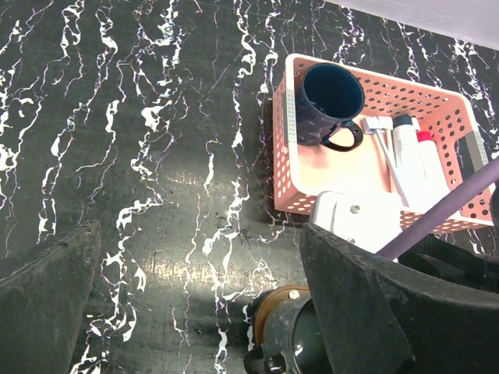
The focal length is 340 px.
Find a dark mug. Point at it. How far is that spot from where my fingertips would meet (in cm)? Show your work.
Where the fingertips would meet: pixel (199, 230), depth ≈ 14.9 cm
Dark mug: pixel (330, 93), depth ≈ 48.8 cm
Ahead = object depth − fingertip depth = 48.8 − 14.9 = 33.9 cm
Right of the fingertips ≈ 18.6 cm
Down from the fingertips ≈ -15.9 cm
Straight-line distance = √(ahead² + right² + down²) = √(33.9² + 18.6² + (-15.9)²) = 41.8 cm
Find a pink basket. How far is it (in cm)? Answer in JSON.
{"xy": [314, 169], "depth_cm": 48.9}
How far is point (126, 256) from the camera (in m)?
0.39
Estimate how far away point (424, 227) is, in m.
0.15
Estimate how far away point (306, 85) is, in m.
0.48
